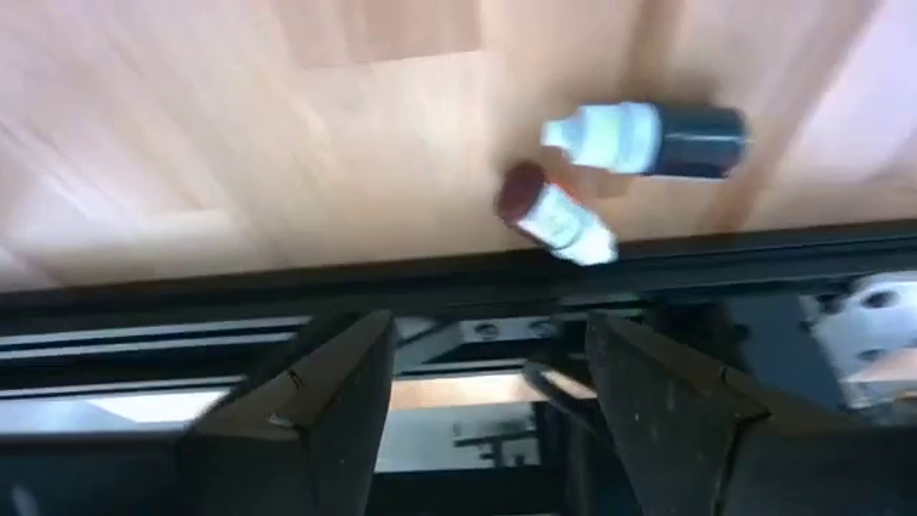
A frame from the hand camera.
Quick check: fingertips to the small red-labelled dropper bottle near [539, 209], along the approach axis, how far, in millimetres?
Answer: 35 millimetres
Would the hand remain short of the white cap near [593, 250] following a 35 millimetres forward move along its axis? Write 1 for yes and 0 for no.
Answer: 1
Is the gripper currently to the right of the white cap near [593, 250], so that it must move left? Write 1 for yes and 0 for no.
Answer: 0
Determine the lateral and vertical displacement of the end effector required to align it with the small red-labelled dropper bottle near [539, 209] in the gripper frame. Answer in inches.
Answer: Right 0.5 inches, up 0.8 inches
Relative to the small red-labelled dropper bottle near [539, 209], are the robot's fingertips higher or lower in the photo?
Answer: Lower
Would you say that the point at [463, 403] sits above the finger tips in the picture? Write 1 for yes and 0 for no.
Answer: 0
